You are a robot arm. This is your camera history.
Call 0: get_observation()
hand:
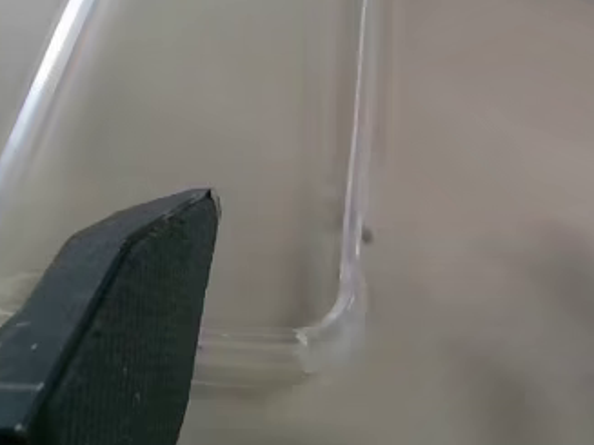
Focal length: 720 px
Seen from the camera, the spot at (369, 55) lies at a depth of 15 cm.
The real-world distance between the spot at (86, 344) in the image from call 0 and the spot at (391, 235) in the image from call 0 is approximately 7 cm.
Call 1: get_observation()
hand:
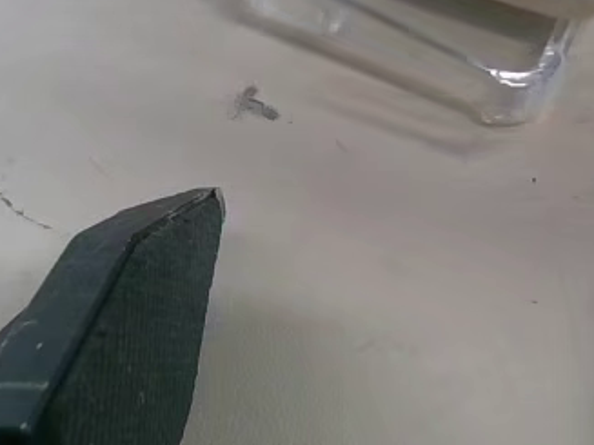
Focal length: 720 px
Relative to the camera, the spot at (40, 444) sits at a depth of 6 cm.
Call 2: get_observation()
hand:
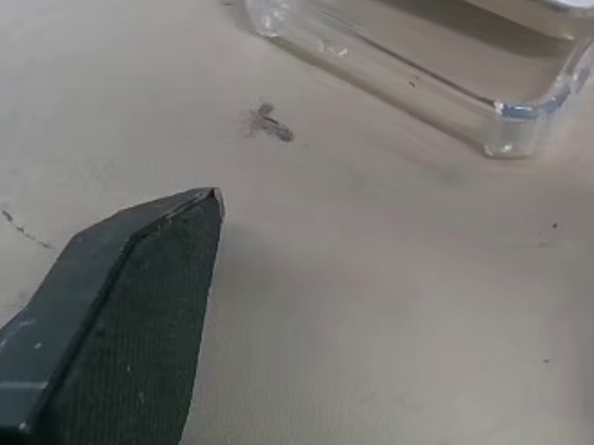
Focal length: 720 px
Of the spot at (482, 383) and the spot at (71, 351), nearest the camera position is the spot at (71, 351).
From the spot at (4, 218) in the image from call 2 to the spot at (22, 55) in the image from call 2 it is 3 cm.
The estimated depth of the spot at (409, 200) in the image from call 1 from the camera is 11 cm.
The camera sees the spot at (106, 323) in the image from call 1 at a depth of 7 cm.
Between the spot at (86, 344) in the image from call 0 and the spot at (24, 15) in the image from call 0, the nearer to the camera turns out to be the spot at (86, 344) in the image from call 0.
